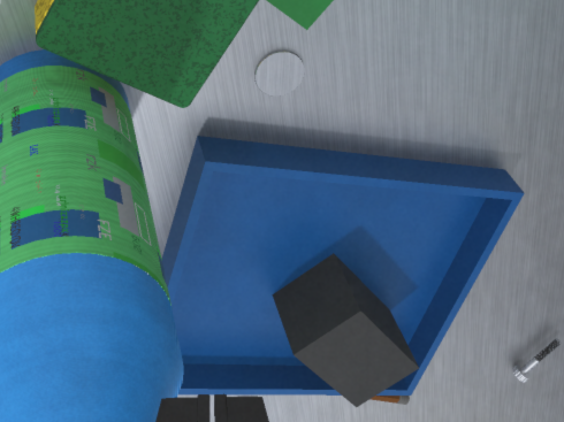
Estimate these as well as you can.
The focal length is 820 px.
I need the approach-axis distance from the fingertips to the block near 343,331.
24.2 centimeters.
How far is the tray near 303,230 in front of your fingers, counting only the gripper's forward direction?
27.7 centimeters.
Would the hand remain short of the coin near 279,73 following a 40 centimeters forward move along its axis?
No.
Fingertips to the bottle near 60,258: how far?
11.8 centimeters.
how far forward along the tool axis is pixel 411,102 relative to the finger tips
27.6 centimeters.
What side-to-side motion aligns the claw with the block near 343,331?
Right by 6.9 centimeters.
